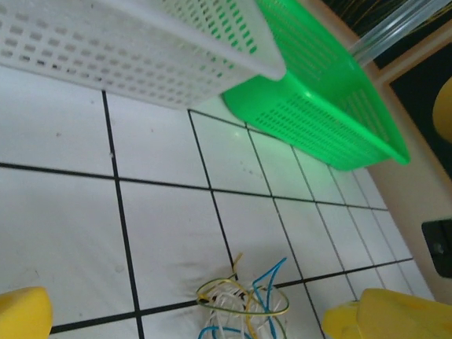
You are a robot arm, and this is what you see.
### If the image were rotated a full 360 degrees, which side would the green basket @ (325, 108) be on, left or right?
right

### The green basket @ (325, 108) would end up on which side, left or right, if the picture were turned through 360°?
right

